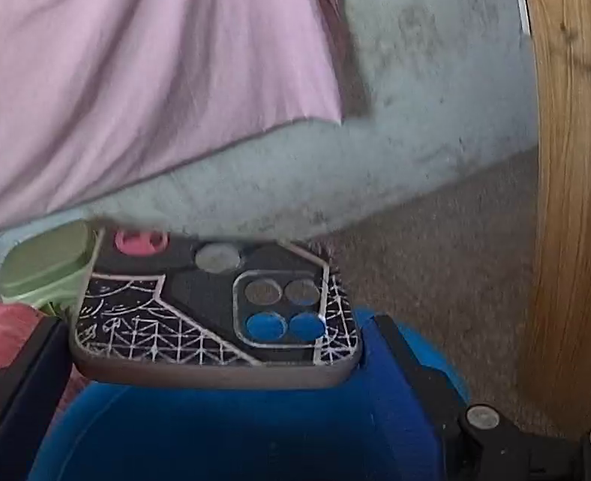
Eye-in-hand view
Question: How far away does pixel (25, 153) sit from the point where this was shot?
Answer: That's 0.898 m.

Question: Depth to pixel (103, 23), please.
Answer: Estimated at 0.834 m.

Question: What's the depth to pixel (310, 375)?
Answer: The depth is 0.106 m.

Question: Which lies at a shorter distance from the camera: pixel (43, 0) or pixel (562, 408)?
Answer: pixel (562, 408)

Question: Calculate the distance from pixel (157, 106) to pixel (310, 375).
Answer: About 0.964 m apart.

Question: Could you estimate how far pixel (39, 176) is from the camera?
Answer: I'd say 0.942 m.

